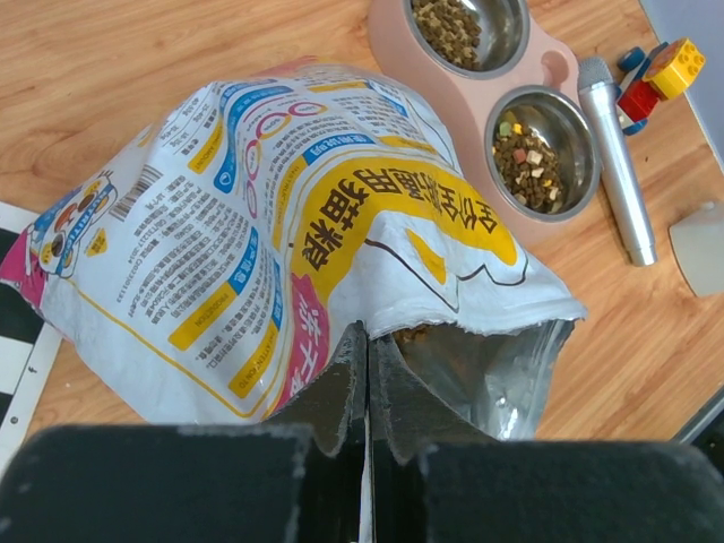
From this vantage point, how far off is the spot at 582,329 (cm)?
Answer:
52.2
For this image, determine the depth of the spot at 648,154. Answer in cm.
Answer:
57.9
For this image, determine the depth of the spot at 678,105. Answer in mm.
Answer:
603
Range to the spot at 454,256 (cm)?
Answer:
18.0
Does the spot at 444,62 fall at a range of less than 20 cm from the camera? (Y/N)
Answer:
N.
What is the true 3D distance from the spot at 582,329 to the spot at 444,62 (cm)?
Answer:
31.1
